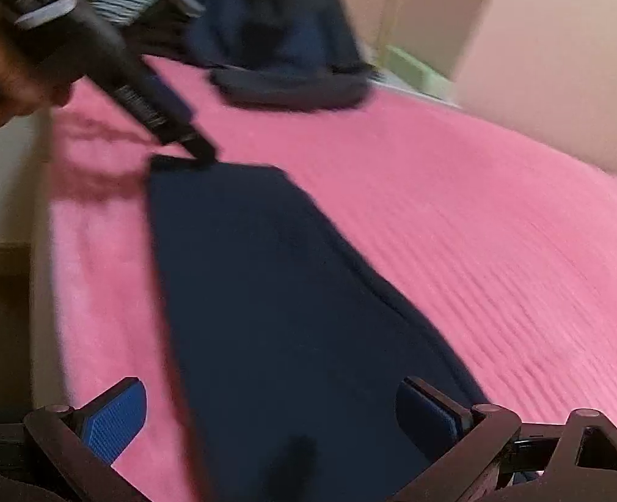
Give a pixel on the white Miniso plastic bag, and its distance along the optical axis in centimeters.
no white Miniso plastic bag in view
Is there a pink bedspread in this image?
yes
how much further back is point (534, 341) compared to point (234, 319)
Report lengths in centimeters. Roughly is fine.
12
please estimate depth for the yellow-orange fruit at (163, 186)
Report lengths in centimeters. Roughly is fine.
can't see any yellow-orange fruit
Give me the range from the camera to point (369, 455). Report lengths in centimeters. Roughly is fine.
18
